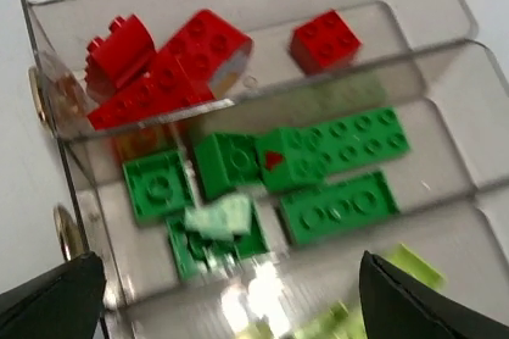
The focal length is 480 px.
[request] Assuming the lens faces north, is the green fragment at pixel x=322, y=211 east or west of the square green brick at pixel x=160, y=192?
[reply] east
[request] From the camera's angle, does the green fragment head right if it's pushed at the square green brick at pixel x=160, y=192?
[reply] no
